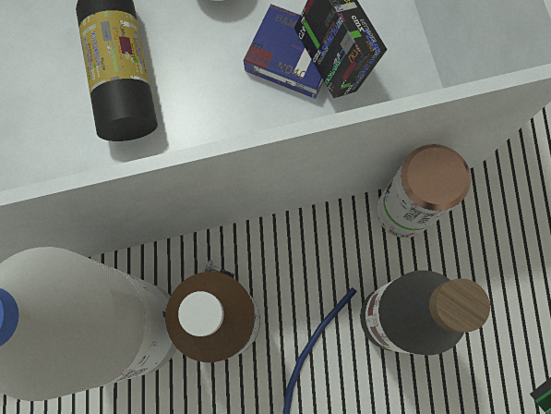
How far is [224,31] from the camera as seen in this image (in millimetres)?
632

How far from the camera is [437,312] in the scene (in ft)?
1.13

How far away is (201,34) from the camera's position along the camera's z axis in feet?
2.07

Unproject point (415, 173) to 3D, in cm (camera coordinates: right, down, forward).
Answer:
(10.7, -2.6, 46.0)

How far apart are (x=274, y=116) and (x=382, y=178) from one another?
0.437ft

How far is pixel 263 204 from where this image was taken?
542 millimetres

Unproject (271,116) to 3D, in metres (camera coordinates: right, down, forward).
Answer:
(-0.004, -0.093, 0.610)

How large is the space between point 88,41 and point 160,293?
259mm

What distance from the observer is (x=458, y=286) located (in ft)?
1.13

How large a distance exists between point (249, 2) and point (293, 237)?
261mm

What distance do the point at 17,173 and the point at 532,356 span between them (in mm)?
533

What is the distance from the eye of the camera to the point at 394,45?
0.62 m

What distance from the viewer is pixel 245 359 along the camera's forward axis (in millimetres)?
562

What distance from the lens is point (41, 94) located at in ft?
2.03

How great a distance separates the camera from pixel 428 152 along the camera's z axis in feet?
1.52

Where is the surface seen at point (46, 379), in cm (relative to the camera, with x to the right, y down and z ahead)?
(-12.3, 9.3, 31.7)
